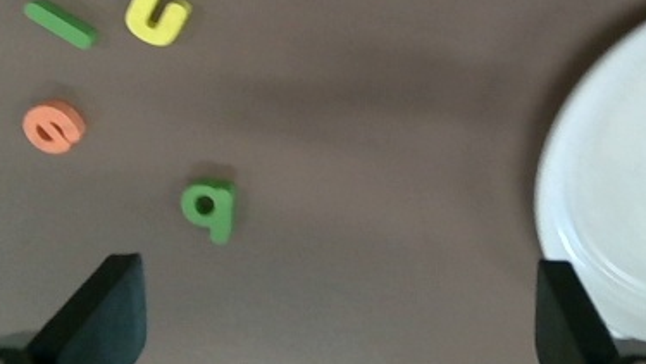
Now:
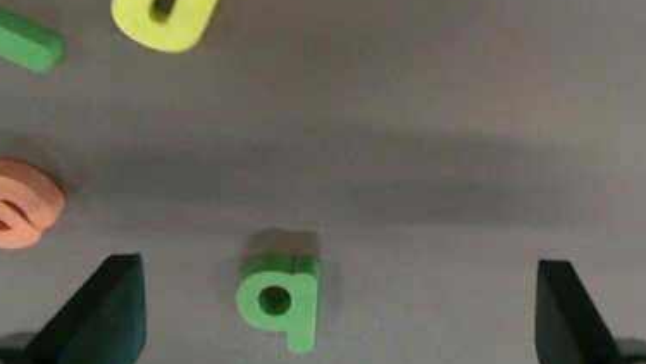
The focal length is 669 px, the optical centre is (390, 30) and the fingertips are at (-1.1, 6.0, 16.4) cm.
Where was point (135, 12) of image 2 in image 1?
[138, 21]
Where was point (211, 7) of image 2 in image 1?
[181, 22]
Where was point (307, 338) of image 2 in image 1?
[224, 235]
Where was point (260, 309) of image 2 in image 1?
[195, 210]
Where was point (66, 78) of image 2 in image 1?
[96, 54]
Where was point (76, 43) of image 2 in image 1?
[104, 35]
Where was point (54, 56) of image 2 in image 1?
[91, 41]
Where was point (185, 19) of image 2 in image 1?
[166, 27]
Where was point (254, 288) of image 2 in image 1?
[192, 195]
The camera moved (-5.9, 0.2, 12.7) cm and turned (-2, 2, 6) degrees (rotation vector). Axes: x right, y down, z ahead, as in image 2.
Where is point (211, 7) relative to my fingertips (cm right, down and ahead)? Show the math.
Same point in image 1: (181, 22)
Lens distortion: small
Corrected for the turn = (181, 22) rotated by (2, -2, -6) degrees = (154, 22)
Parallax in x = 154 − 211 = -57 px
Pixels from centre = 154 − 390 = -236 px
Depth = (focal length × move right − pixels from centre × move ahead) ÷ parallax = (669 × (-5.9) − (-236) × 12.7) ÷ (-57) = (-3947.1 − (-2997.2)) ÷ (-57) = -949.9 ÷ (-57) = 16.7 cm
Right of the camera = (x − centre x) × depth ÷ focal length = (211 − 390) × 16.7 ÷ 669 = -4.5 cm
Down from the camera = (y − centre y) × depth ÷ focal length = (7 − 30) × 16.7 ÷ 669 = -0.6 cm
From the fingertips = (right, down, depth) − fingertips = (-4.5, -0.6, 16.7) − (-1.1, 6.0, 16.4) = (-3.4, -6.6, 0.3) cm
Between the fingers? no
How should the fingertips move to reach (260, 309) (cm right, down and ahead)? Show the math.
Same point in image 1: (195, 210)
Lens distortion: small
Corrected for the turn = (195, 210) rotated by (2, -2, -6) degrees = (190, 207)
Parallax in y = 207 − 309 = -102 px
Pixels from centre = 207 − 30 = 177 px
Depth = (focal length × move down − pixels from centre × move ahead) ÷ parallax = (669 × 0.2 − 177 × 12.7) ÷ (-102) = (133.8 − 2247.9) ÷ (-102) = -2114.1 ÷ (-102) = 20.7 cm
Right of the camera = (x − centre x) × depth ÷ focal length = (260 − 390) × 20.7 ÷ 669 = -4.0 cm
Down from the camera = (y − centre y) × depth ÷ focal length = (309 − 30) × 20.7 ÷ 669 = 8.6 cm
From the fingertips = (right, down, depth) − fingertips = (-4.0, 8.6, 20.7) − (-1.1, 6.0, 16.4) = (-2.9, 2.6, 4.3) cm
Between the fingers? no
